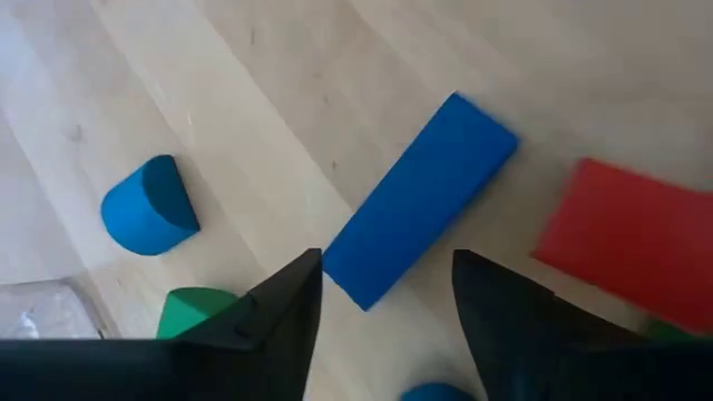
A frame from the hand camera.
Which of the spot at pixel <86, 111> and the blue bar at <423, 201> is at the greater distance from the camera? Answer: spot at pixel <86, 111>
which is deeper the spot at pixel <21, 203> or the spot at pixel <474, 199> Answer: spot at pixel <21, 203>
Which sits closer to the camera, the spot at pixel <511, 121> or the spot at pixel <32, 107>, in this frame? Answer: spot at pixel <511, 121>
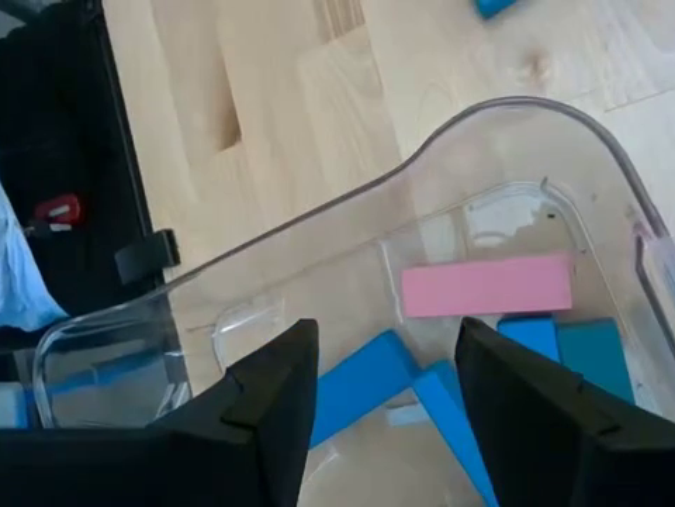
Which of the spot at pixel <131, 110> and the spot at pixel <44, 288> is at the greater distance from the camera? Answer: spot at pixel <44, 288>
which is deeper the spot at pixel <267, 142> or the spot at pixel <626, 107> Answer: spot at pixel <267, 142>
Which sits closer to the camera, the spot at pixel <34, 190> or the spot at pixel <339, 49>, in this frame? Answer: spot at pixel <339, 49>
